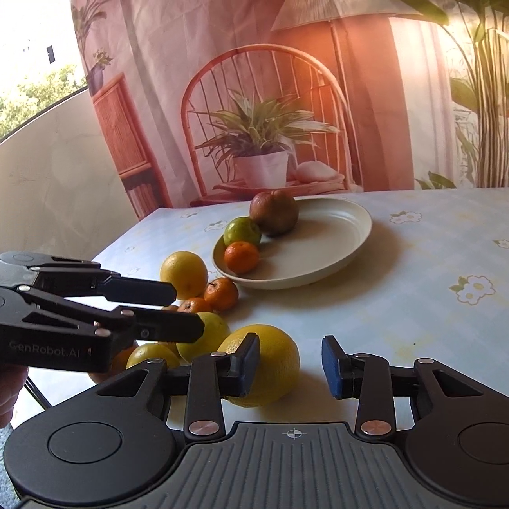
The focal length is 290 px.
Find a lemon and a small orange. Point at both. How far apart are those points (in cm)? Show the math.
Lemon: pixel (277, 375), depth: about 14.9 cm
Small orange: pixel (240, 255), depth: about 32.7 cm
Difference across the image: about 8.9 cm
Depth difference = 32.7 - 14.9 = 17.8 cm
Distance = sqrt(difference across the image^2 + depth difference^2) = sqrt(8.9^2 + 17.8^2) = 19.9 cm
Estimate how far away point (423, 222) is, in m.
0.35
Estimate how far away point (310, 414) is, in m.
0.18
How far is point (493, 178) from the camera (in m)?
0.46
